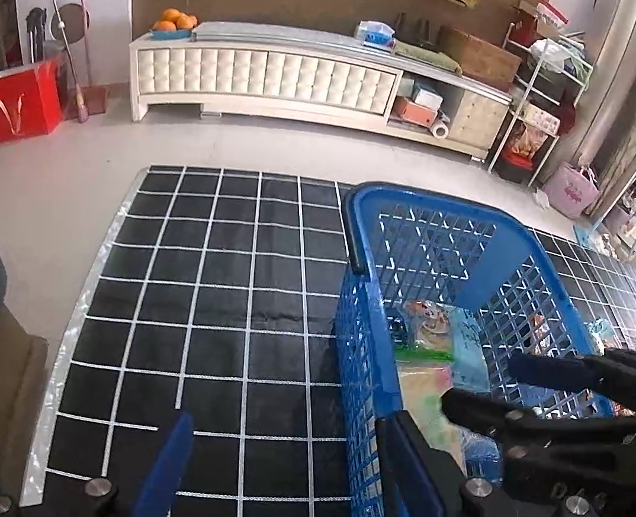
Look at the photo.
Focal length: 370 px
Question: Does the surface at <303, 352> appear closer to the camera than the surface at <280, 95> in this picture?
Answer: Yes

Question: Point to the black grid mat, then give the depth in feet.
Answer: <222, 306>, 1.0 ft

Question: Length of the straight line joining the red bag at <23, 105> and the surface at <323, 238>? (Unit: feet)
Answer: I get 5.4 ft.

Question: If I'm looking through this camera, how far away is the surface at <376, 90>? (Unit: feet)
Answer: Around 4.8 ft.

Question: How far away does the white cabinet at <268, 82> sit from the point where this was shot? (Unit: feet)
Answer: That's 4.6 ft.

